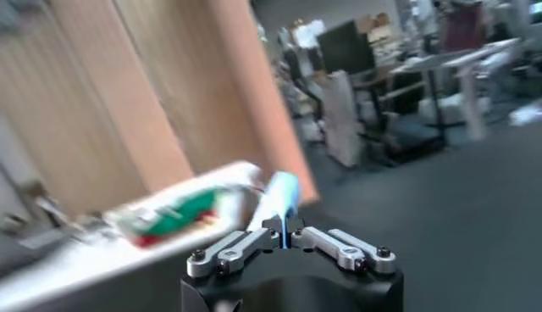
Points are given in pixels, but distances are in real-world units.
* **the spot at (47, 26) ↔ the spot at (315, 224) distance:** 2.089 metres
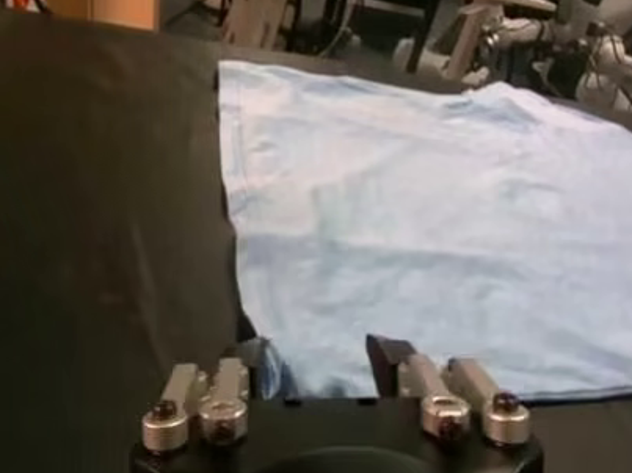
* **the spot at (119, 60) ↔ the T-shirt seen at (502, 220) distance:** 0.388 metres
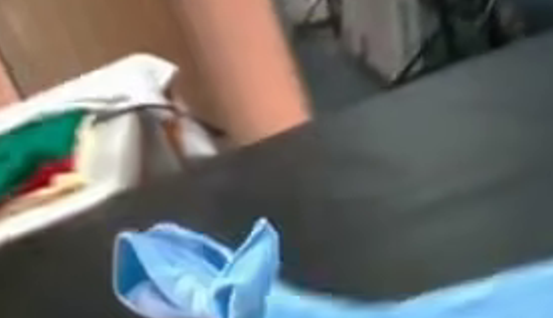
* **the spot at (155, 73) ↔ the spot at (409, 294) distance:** 0.841 metres
